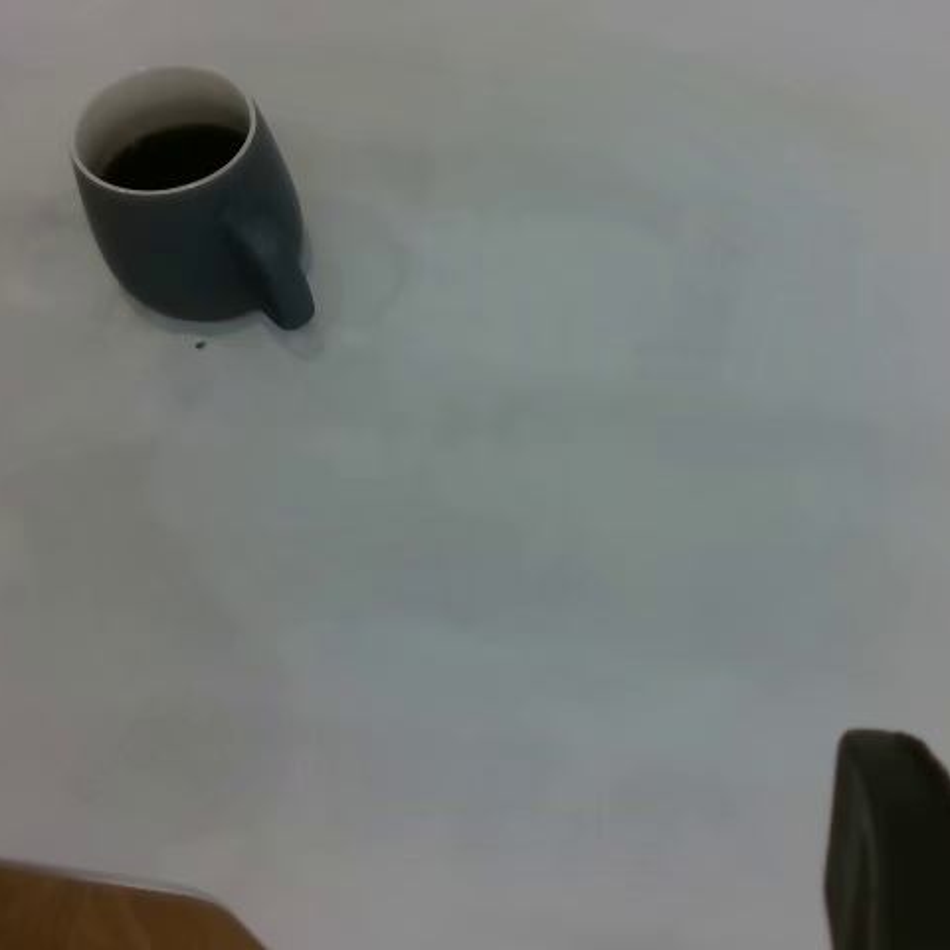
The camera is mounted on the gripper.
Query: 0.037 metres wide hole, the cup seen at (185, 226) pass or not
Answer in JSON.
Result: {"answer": false}
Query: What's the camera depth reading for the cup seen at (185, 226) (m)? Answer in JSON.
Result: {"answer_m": 0.533}
